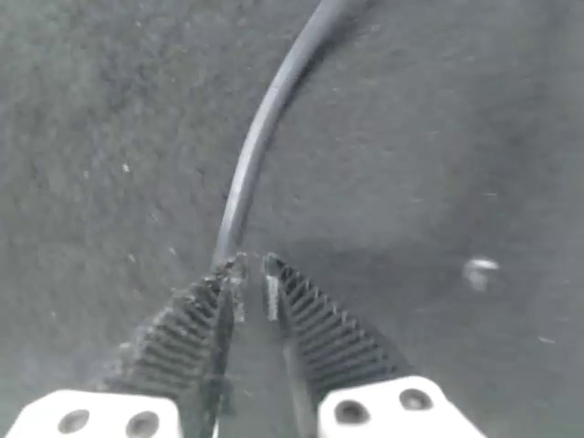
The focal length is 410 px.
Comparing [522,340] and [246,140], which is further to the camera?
[522,340]

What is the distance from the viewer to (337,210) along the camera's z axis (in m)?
0.139

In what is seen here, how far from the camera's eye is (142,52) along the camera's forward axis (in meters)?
0.120

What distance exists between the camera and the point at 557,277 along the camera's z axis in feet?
0.516

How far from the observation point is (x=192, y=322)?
3.82 inches

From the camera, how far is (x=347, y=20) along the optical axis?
125 mm

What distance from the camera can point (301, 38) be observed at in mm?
124

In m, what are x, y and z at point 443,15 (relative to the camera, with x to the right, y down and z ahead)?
(0.048, -0.060, 0.127)

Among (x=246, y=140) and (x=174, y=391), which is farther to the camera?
(x=246, y=140)

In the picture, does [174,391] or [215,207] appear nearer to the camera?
[174,391]

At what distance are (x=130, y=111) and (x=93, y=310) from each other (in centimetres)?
6.6

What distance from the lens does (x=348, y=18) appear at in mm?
125

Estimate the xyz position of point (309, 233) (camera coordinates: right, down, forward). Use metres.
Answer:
(0.008, 0.007, 0.140)

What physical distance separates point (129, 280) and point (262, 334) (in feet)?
0.160

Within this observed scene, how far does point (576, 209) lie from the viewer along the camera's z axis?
0.151m

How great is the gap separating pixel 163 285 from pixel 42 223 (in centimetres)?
4.1

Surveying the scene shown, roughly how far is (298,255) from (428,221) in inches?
1.84
